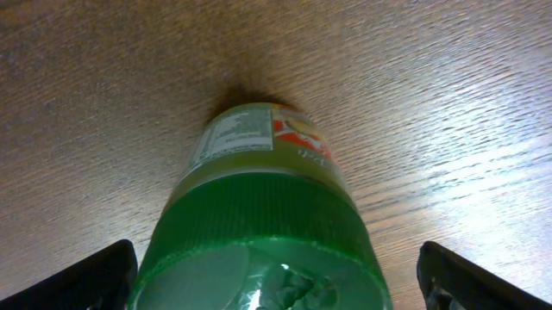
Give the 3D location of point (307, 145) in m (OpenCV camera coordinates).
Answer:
(0.011, -0.003, 0.091)

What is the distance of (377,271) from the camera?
0.062 metres

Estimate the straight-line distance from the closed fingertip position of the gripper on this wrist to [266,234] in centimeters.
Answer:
4.3

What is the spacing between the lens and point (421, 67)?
0.122 metres

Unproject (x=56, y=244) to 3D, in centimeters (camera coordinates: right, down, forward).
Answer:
(-12.9, 5.4, 16.5)

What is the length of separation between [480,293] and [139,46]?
13.8 cm

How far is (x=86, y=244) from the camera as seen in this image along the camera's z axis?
16.6 cm

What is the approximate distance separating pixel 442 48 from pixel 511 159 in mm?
78

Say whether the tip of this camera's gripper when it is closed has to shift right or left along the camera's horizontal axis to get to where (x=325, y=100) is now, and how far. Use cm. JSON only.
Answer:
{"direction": "right", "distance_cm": 2.4}

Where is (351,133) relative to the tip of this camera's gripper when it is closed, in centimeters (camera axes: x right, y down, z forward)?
(3.8, -4.5, 4.1)

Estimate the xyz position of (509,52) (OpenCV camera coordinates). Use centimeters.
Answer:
(10.2, -4.4, 12.0)

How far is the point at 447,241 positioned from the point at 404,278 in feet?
0.131

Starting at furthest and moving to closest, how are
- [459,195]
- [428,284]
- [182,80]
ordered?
1. [459,195]
2. [182,80]
3. [428,284]

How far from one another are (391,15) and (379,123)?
47 mm

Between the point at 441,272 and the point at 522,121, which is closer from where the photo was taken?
the point at 441,272

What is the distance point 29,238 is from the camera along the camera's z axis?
16.2 centimetres

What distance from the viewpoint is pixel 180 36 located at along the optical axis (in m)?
0.112

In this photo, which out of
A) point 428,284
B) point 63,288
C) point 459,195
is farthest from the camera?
point 459,195

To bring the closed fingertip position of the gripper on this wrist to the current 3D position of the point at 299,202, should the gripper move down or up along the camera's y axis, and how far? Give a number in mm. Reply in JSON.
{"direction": "up", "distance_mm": 24}

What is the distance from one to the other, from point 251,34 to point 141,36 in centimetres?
4.4

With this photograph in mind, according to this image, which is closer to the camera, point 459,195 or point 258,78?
point 258,78

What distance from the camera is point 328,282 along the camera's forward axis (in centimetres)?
6.2

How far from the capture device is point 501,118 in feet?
0.443

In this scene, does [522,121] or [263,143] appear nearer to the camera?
[263,143]

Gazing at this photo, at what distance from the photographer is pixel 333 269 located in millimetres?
60

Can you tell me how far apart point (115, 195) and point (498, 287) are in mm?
161

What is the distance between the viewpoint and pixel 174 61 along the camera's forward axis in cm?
11.7
